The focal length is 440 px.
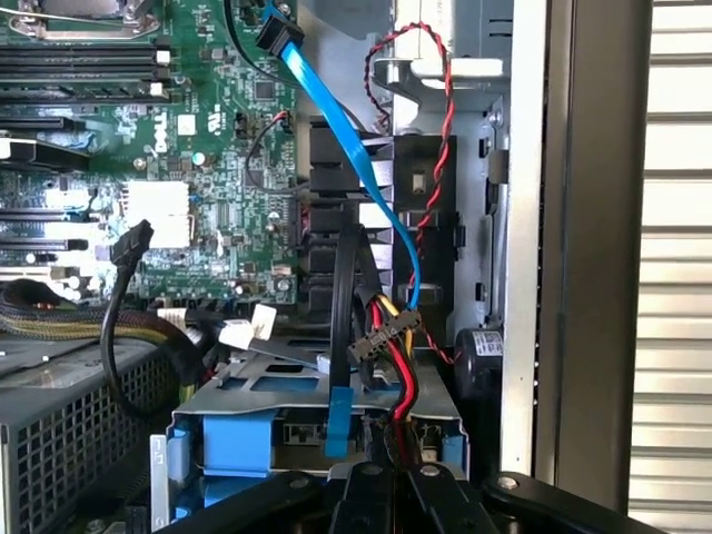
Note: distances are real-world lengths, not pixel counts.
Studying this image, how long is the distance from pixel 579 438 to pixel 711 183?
26.5 cm

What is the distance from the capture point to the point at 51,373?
0.725 feet

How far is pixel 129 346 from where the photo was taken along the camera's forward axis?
0.259 meters

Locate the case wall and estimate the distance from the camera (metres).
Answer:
(563, 245), 0.144 metres

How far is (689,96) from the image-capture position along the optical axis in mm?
303

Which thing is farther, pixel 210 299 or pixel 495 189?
pixel 210 299

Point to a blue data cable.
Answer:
[361,162]

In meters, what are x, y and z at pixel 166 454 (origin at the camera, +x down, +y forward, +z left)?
(0.069, 0.165, 0.072)

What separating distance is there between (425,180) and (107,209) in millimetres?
223

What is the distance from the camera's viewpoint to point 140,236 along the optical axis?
0.761ft

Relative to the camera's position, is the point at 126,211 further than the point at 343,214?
Yes

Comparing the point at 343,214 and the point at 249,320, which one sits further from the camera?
the point at 249,320

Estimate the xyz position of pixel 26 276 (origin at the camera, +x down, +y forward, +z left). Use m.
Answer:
(0.003, 0.295, 0.224)

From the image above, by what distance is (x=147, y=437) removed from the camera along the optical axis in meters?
0.255

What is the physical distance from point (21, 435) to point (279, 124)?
213 mm

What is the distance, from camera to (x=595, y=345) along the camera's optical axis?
5.72 inches

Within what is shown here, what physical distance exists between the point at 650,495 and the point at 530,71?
335mm

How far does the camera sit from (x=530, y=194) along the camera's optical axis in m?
0.143

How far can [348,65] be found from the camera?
0.972 feet

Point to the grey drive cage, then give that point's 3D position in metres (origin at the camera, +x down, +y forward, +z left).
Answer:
(300, 398), at (0.053, 0.183, 0.023)
